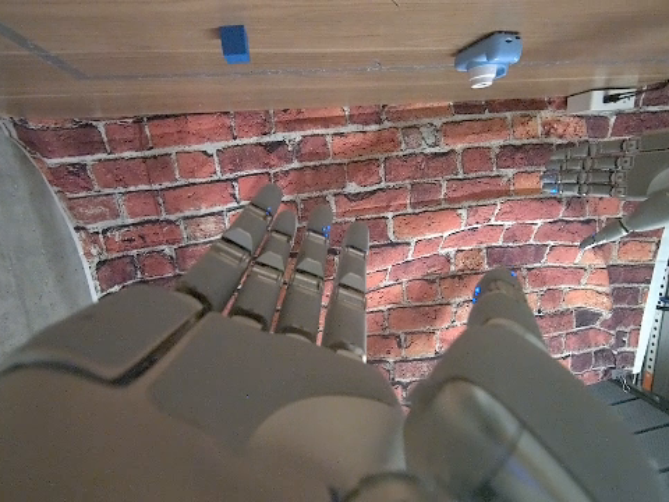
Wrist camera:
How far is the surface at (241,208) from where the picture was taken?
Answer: 78.8 cm
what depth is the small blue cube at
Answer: 33.1 cm
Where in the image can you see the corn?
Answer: I can't find the corn in this picture.
